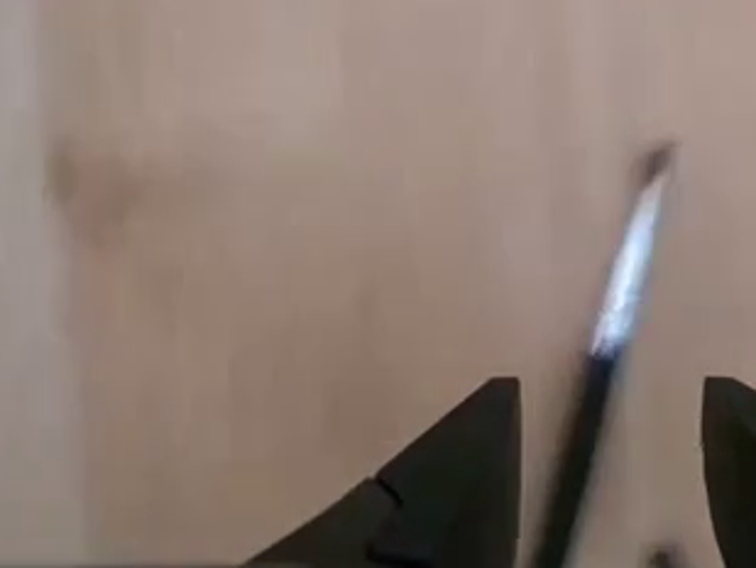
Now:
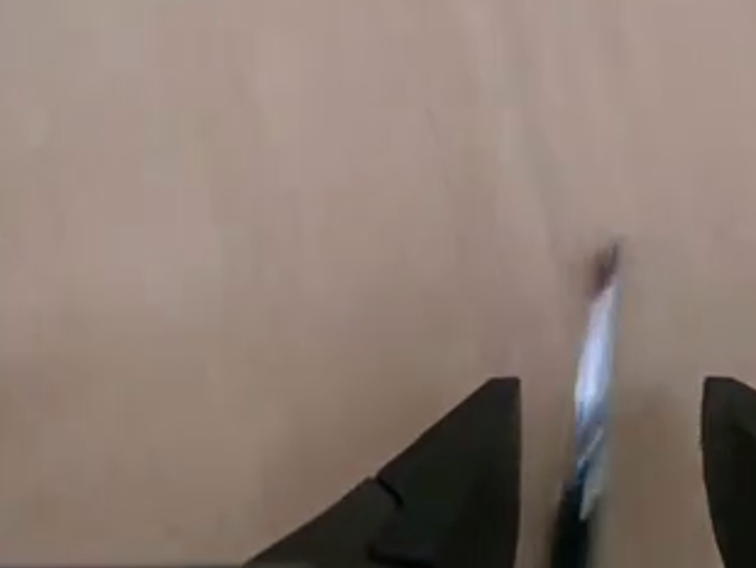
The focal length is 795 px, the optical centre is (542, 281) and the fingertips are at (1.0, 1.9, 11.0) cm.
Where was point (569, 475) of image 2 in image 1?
[601, 330]
